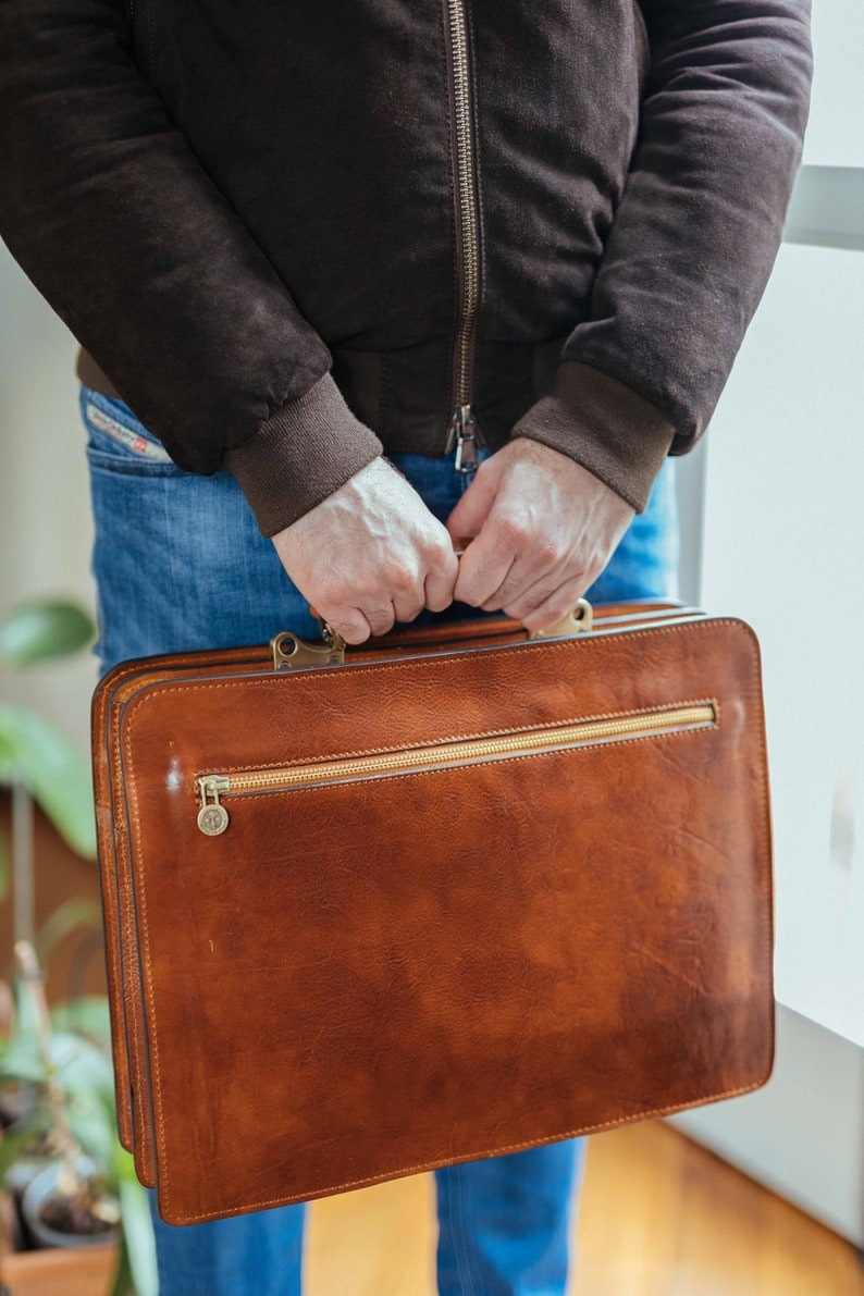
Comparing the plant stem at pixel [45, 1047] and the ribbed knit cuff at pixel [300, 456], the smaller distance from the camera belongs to the ribbed knit cuff.
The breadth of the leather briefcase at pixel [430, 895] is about 0.36 meters.
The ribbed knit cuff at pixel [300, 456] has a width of 0.09 meters.
